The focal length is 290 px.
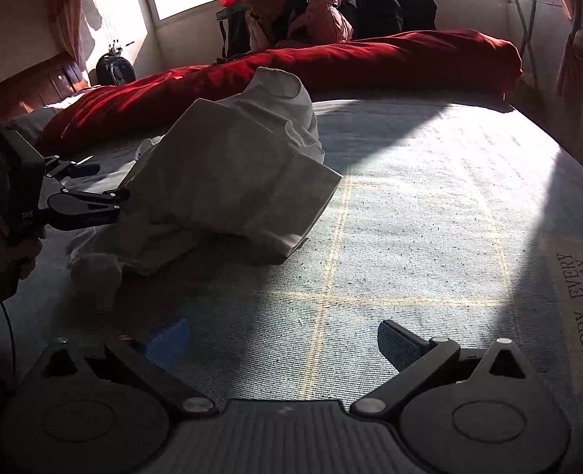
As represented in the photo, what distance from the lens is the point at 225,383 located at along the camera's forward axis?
0.570ft

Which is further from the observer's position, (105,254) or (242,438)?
(105,254)

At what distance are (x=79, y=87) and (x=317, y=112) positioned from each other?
1581 millimetres

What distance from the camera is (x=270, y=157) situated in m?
0.253

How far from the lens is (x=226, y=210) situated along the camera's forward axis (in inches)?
10.27

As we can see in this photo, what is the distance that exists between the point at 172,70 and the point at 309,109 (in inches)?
42.24

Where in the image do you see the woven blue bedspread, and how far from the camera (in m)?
[432,203], 0.276 m

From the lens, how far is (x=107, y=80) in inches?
55.94

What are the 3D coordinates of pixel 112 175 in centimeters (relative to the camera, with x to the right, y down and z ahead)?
(-37.7, -13.7, 53.1)

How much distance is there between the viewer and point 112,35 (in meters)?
1.488

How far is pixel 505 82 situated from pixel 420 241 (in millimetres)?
715

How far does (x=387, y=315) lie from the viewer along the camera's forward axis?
0.635 ft

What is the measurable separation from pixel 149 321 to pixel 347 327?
161mm

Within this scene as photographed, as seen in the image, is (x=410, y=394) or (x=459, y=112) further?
(x=459, y=112)

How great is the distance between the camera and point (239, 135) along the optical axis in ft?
0.820

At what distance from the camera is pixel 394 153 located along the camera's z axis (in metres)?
0.363

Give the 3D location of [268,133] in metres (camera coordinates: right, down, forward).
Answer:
(-0.020, -0.092, 0.249)

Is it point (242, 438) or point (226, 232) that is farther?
point (226, 232)
